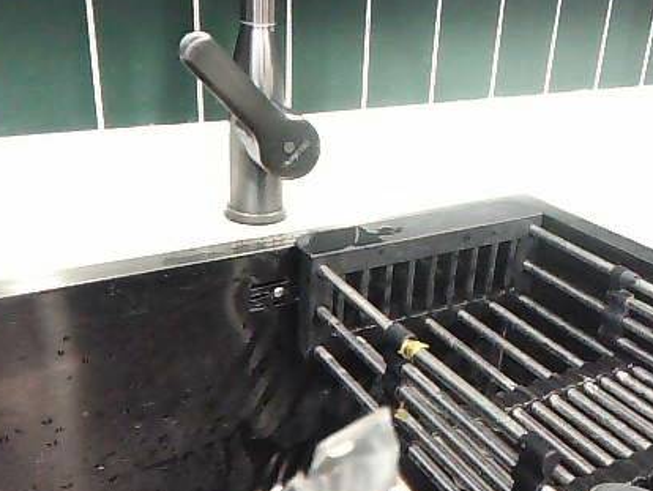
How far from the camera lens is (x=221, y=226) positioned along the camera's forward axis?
1.745 ft

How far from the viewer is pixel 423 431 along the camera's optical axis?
40.2 centimetres

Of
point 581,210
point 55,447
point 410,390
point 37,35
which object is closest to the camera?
point 410,390

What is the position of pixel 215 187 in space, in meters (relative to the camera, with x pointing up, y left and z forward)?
(0.048, 0.091, 0.596)

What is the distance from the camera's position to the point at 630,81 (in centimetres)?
81.7

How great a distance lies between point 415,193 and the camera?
0.620 meters

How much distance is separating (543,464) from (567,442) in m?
0.128

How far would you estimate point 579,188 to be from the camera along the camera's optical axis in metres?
0.653

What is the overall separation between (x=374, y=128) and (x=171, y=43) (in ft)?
0.646

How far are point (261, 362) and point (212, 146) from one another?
0.183 meters

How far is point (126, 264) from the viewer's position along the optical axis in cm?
45.9

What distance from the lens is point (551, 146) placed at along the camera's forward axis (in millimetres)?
773

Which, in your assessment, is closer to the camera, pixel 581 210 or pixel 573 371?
pixel 573 371

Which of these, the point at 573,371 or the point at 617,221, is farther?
the point at 617,221

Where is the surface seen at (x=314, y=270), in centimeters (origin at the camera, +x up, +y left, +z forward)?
(-1.7, 0.8, 47.9)

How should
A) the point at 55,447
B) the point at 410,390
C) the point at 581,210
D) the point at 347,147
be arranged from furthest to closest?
the point at 347,147
the point at 581,210
the point at 55,447
the point at 410,390

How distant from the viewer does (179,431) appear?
500 mm

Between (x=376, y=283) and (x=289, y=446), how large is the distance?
0.147 meters

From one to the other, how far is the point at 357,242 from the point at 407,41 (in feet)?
0.807

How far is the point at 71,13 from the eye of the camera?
1.671 ft

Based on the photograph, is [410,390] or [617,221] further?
[617,221]

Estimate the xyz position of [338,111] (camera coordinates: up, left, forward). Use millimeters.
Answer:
(121, -11, 644)

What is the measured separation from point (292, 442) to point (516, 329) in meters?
0.193
